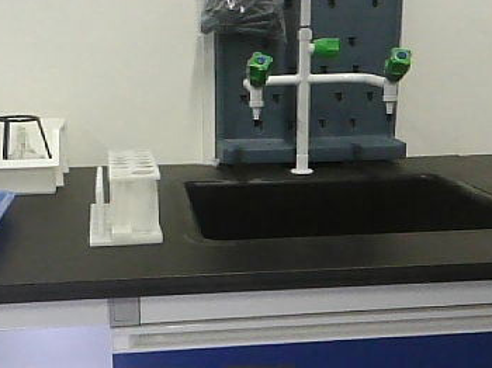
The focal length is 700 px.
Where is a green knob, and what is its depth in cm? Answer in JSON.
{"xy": [397, 65], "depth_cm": 117.3}
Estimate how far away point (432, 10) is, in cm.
149.9
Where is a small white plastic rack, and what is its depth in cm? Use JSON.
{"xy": [125, 221], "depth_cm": 95.7}
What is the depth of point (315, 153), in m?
1.441
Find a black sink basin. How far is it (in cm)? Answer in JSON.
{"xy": [297, 207], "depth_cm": 135.4}
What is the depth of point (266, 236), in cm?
136.5
